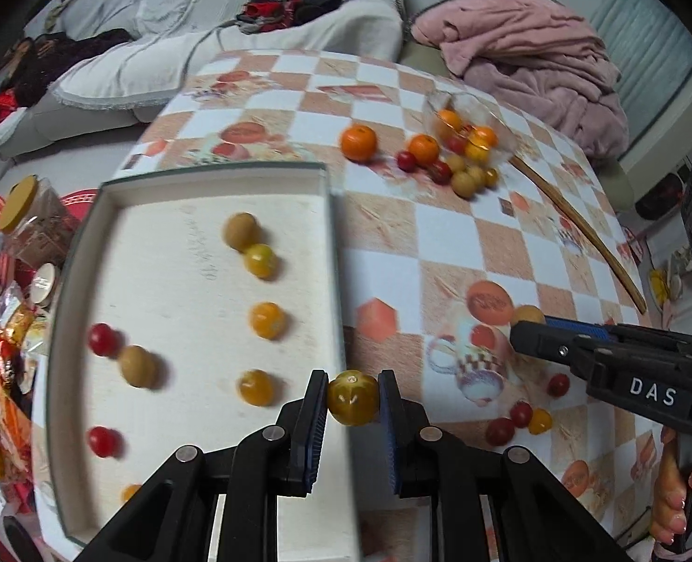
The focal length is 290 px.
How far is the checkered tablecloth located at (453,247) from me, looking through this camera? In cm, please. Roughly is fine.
24 cm

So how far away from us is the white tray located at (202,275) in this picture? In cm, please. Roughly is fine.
19 cm

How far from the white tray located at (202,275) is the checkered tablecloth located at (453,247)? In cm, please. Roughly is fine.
21 cm

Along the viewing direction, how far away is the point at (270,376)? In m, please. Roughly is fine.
0.17 m

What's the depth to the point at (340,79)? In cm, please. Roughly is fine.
36 cm

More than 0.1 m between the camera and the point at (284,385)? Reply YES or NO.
YES

